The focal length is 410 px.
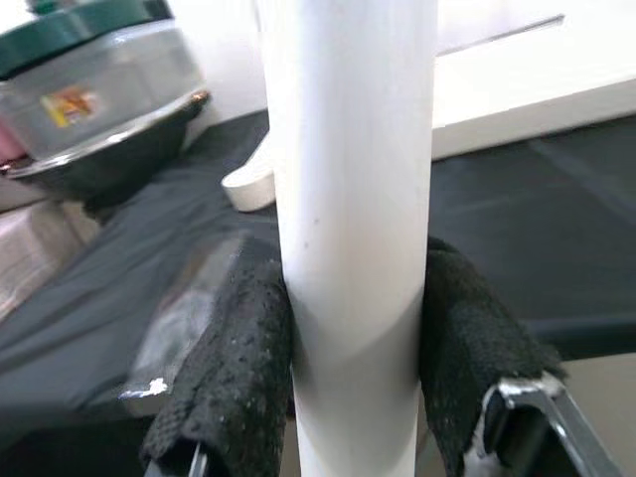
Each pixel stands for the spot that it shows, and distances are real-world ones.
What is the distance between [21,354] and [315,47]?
0.409 m

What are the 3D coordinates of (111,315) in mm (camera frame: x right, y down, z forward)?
(-186, 68, 359)

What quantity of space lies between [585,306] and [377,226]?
0.207 meters

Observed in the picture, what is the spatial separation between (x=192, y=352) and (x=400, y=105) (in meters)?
0.052

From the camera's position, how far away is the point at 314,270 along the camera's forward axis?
0.071 m

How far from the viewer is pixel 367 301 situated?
70mm

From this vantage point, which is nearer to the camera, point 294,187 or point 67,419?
point 294,187

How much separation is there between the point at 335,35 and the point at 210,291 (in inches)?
12.12

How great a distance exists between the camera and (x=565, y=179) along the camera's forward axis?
0.331m

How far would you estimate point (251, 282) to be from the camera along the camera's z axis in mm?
78

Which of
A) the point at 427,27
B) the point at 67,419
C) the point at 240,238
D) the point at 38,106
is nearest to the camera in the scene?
the point at 427,27

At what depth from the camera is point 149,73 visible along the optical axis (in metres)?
0.707

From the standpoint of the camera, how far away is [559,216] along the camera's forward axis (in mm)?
292

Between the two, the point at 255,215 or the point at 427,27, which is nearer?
the point at 427,27

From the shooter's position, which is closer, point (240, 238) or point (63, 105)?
point (240, 238)

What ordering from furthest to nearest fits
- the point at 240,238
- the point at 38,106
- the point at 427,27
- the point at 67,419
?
the point at 38,106 > the point at 240,238 > the point at 67,419 > the point at 427,27

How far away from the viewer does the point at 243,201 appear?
0.452 metres

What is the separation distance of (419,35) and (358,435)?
0.076 meters

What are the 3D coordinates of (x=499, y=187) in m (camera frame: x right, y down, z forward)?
(0.153, -0.044, 0.350)

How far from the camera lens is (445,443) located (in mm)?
66

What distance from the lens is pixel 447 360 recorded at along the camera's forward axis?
0.066 metres

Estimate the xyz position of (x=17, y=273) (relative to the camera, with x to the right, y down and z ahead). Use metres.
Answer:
(-0.553, 0.064, 0.736)

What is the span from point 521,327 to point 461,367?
1.1 centimetres
